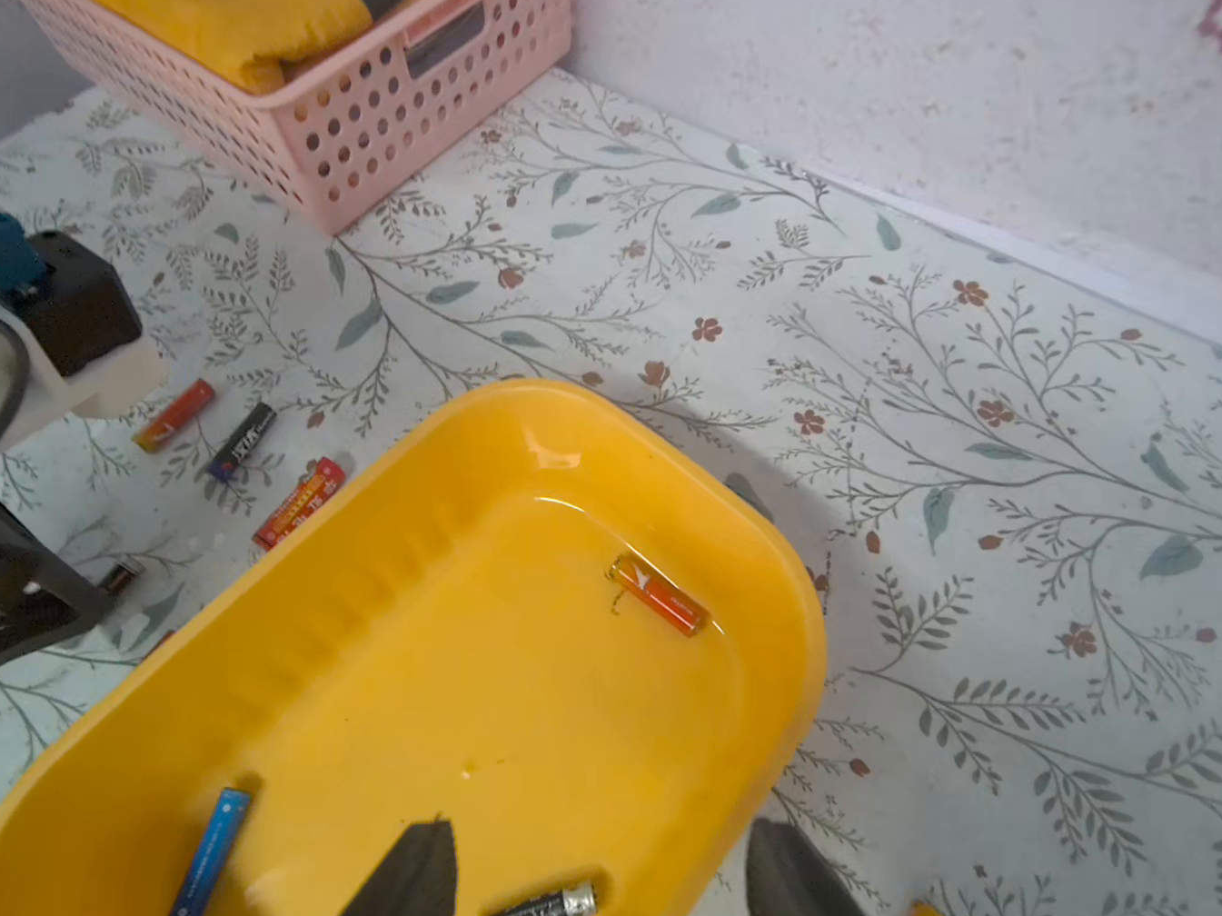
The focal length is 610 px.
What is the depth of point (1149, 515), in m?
0.274
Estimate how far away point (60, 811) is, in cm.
18.5
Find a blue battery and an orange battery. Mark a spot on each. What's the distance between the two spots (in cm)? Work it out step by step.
Blue battery: pixel (233, 800), depth: about 22.4 cm
Orange battery: pixel (633, 572), depth: about 26.0 cm
Offset in the image plane: about 16.7 cm
Depth offset = 26.0 - 22.4 = 3.6 cm
Total distance = sqrt(offset in the image plane^2 + depth offset^2) = sqrt(16.7^2 + 3.6^2) = 17.1 cm
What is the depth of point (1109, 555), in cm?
26.6
